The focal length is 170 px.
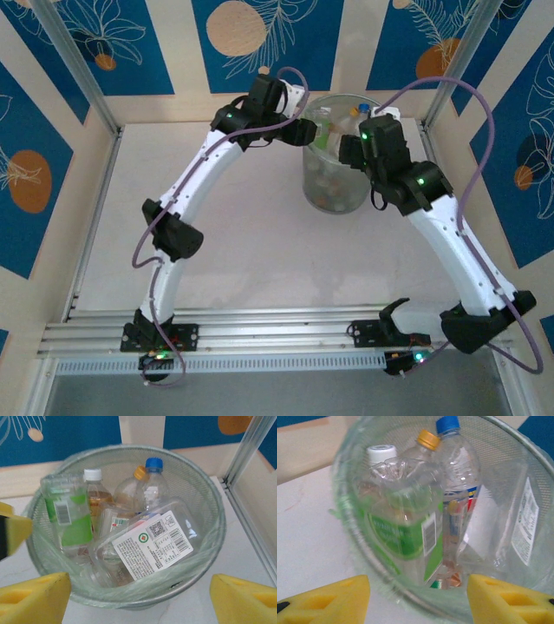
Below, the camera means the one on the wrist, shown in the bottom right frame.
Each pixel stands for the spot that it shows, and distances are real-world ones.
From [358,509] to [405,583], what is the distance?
2.42 inches

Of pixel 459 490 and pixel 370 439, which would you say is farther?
pixel 459 490

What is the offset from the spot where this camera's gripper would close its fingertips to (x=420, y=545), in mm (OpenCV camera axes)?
(2, -15, 36)

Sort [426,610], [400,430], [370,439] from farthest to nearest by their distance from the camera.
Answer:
[400,430]
[370,439]
[426,610]

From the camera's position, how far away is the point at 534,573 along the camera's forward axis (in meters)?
0.184

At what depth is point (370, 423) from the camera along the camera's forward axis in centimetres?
16.7

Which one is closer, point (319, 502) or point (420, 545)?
point (420, 545)

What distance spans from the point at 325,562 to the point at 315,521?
9.7cm

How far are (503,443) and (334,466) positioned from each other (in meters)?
0.235

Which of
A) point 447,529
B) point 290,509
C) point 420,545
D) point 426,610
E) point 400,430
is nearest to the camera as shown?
point 426,610

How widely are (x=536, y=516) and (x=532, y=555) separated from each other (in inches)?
2.18

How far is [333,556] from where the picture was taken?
1.177 feet

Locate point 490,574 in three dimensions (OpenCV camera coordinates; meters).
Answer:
(0.076, 0.056, 0.172)

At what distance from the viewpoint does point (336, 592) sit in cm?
7.1

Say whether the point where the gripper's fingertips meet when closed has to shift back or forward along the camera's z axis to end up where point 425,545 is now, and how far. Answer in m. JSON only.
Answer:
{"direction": "forward", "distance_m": 0.039}

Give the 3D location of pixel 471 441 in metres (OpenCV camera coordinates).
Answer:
(0.087, -0.122, 0.265)

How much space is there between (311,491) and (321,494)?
22mm

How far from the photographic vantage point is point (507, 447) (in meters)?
0.248

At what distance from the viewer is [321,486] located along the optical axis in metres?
0.415

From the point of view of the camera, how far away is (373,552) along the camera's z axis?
113mm

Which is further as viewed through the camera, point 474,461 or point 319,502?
point 319,502

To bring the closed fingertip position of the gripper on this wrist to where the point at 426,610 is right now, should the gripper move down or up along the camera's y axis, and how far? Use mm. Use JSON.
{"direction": "down", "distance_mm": 23}

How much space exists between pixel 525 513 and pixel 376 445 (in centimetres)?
18.8

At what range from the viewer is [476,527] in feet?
0.601

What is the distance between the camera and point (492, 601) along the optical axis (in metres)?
0.064

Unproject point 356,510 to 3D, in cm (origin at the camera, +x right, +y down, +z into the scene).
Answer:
(-4.3, -0.7, 12.2)

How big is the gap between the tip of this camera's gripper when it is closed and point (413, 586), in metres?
0.024
